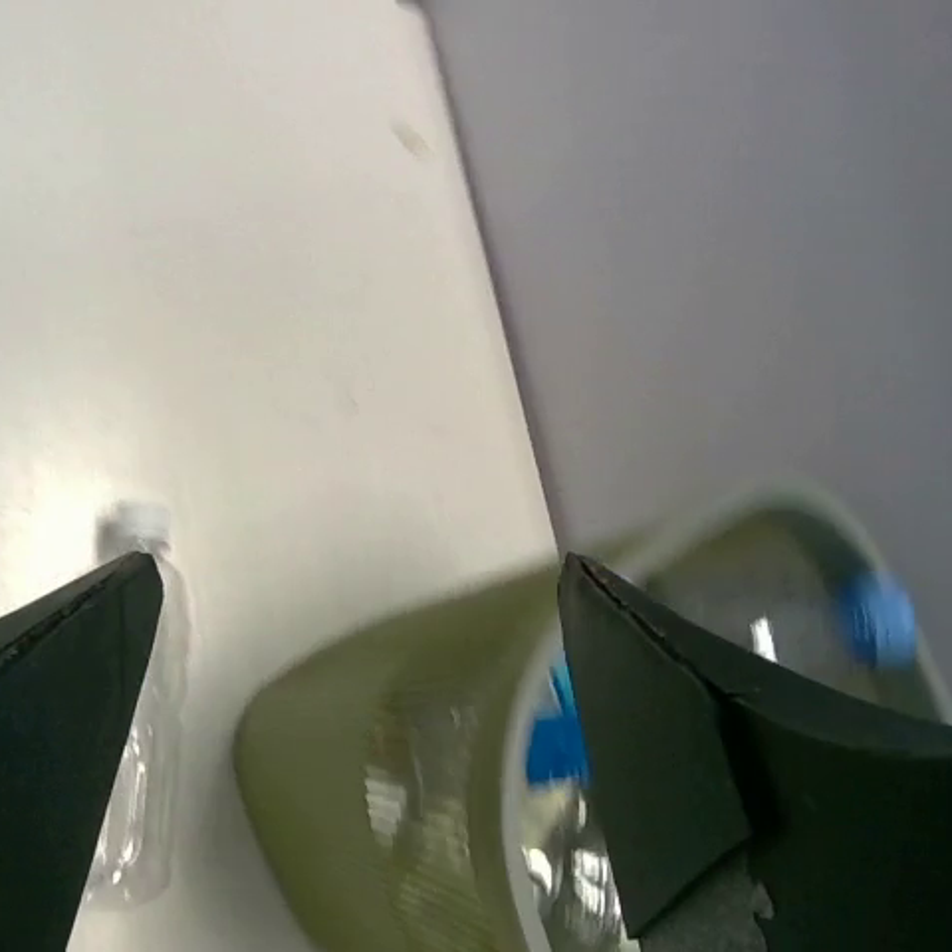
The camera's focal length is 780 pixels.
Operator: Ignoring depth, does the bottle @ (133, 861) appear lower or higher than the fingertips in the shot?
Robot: In the shot, the bottle @ (133, 861) appears lower than the fingertips.
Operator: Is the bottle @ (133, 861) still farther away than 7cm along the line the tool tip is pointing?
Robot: nope
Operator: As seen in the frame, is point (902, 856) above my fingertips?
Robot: Nope.
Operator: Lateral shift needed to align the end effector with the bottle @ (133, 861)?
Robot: It's 14.0cm to the left.
